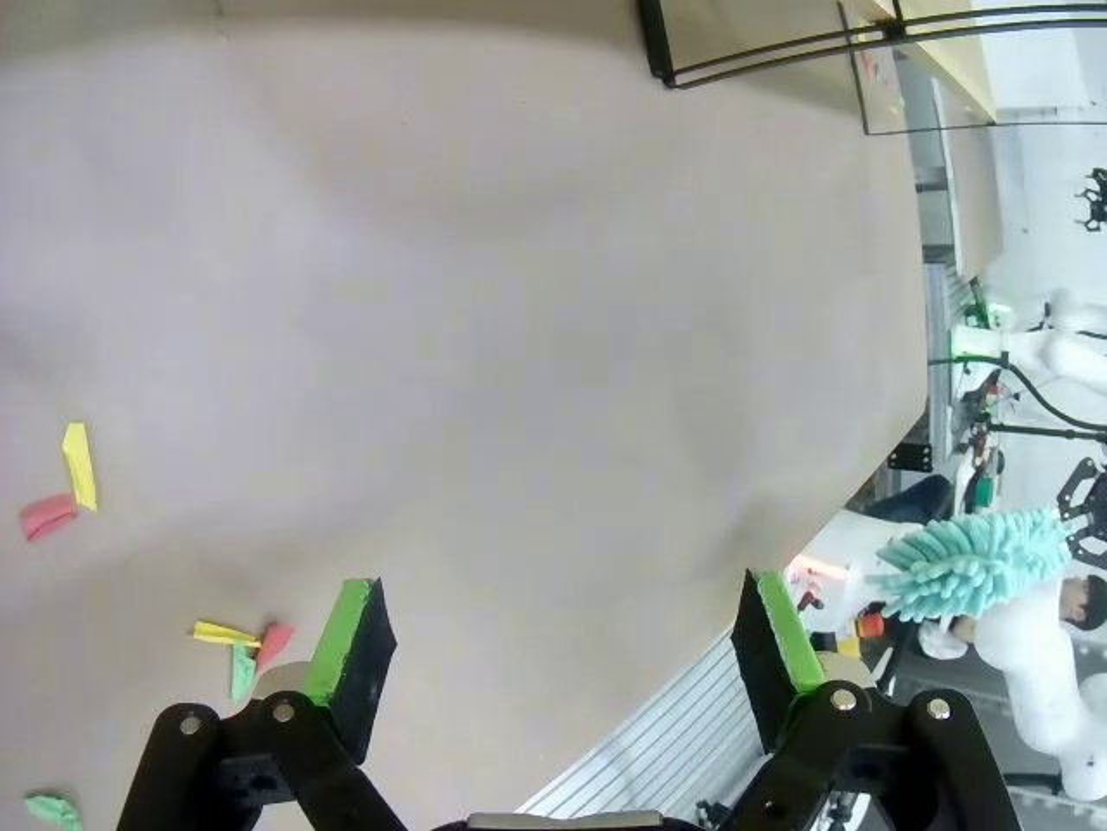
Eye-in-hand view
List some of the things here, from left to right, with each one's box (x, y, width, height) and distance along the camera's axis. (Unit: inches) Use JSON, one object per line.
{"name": "red paper piece", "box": [19, 493, 59, 49], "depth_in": 6.4}
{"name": "yellow paper piece", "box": [62, 422, 35, 89], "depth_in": 6.7}
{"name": "yellow paper piece", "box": [192, 620, 69, 29], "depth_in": 8.1}
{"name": "green paper piece", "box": [232, 644, 24, 57], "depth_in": 8.6}
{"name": "red paper piece", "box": [256, 625, 38, 48], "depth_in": 8.9}
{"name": "teal fluffy duster", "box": [868, 509, 203, 111], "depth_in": 16.6}

